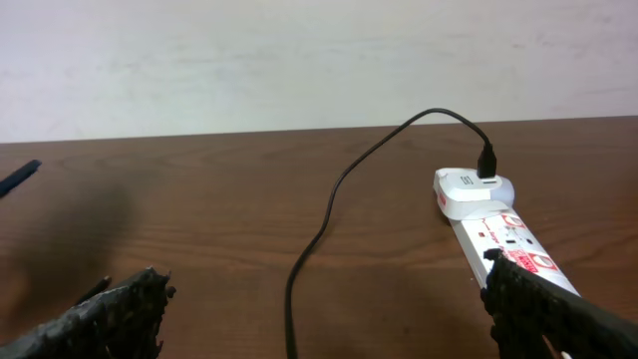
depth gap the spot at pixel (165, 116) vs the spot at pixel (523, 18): 127 mm
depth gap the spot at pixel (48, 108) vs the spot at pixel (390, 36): 109 mm
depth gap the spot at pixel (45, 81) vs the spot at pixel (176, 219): 196 mm
